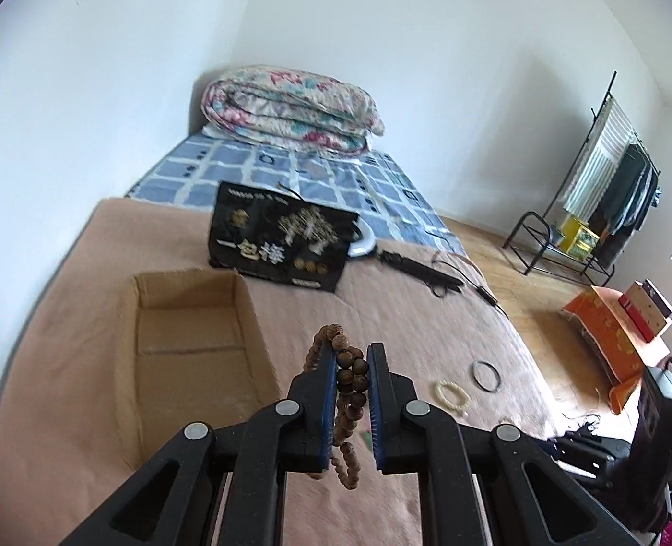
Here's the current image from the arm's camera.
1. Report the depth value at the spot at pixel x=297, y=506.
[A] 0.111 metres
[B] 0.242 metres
B
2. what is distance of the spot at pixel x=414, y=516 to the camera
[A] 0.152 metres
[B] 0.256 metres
B
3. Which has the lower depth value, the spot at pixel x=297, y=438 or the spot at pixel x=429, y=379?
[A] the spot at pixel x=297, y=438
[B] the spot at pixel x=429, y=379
A
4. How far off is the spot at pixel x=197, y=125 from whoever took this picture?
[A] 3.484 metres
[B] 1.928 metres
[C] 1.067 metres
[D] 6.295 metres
C
